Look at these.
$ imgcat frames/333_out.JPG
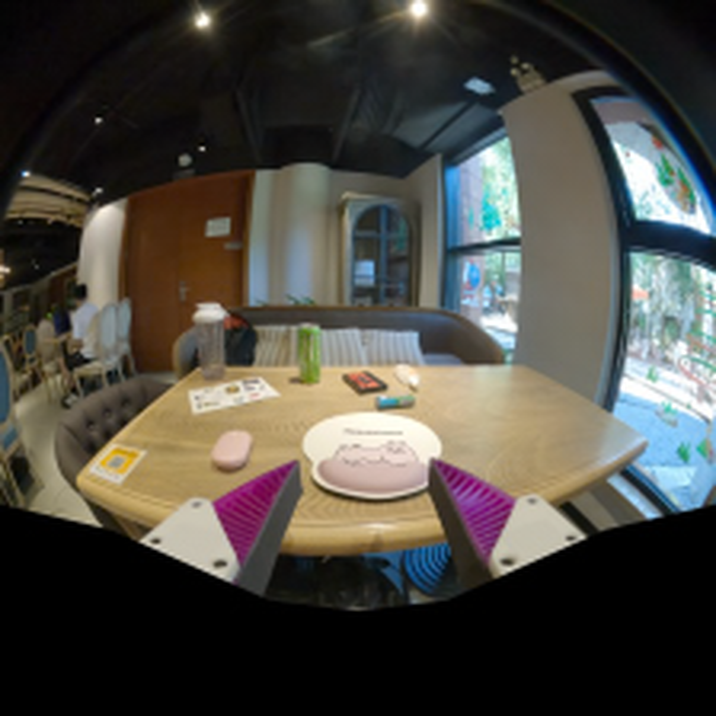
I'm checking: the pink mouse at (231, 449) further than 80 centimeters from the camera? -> No
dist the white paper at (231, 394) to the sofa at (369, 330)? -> About 119.7 centimeters
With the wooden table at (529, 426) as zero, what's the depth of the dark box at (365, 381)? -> About 21.2 centimeters
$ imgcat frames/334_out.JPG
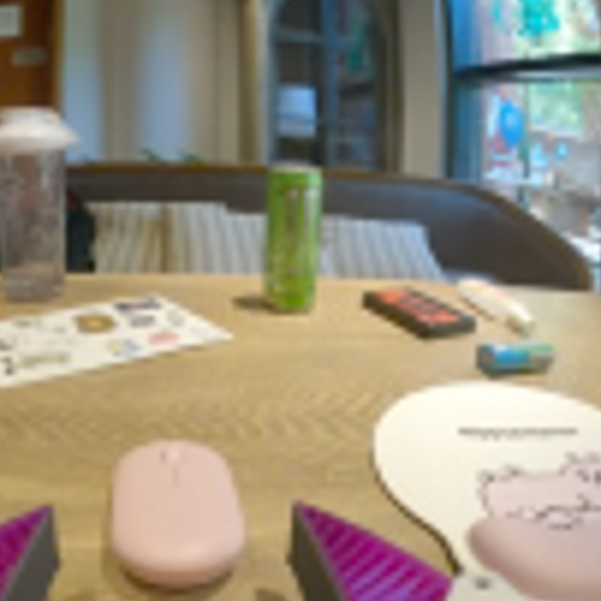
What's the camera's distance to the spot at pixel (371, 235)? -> About 150.3 centimeters
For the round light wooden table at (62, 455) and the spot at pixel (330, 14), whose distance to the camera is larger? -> The spot at pixel (330, 14)
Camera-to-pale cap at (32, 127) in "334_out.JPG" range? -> About 46.5 centimeters
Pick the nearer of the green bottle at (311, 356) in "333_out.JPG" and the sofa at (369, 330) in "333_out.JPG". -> The green bottle
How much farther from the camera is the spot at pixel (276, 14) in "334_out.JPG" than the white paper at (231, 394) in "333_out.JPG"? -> 185.6 centimeters
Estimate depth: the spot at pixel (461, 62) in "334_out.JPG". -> About 239.9 centimeters
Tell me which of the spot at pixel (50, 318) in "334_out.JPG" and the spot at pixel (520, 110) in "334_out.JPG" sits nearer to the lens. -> The spot at pixel (50, 318) in "334_out.JPG"
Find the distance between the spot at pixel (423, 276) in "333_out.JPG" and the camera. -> About 289.2 centimeters
